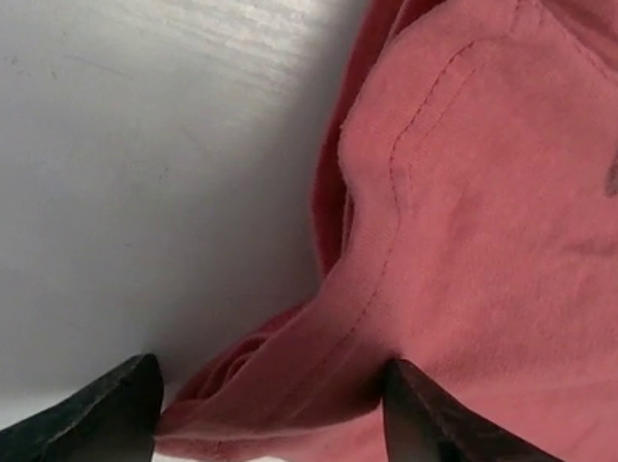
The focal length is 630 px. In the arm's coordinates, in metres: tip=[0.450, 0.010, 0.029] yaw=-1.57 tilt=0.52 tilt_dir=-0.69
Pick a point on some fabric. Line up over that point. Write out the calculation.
Fabric: pixel (565, 186)
Where the gripper would land: (268, 372)
Gap right in the image ≈ 0.075 m
Gap up in the image ≈ 0.037 m
Image right, in the arm's axes = (cos(yaw), sin(yaw)) = (cos(-1.57), sin(-1.57)) = (0.001, -1.000)
Image up, in the arm's axes = (-sin(yaw), cos(yaw)) = (1.000, 0.001)
Move = gap right × image right + gap up × image up = 0.075 × (0.001, -1.000) + 0.037 × (1.000, 0.001) = (0.037, -0.075) m
Goal = tip + move = (0.450, 0.010) + (0.037, -0.075) = (0.487, -0.065) m
Length of the move = √(0.037² + (-0.075)²) = 0.084 m
Lined up already (within 0.02 m)? 0.084 ≥ 0.02, so no
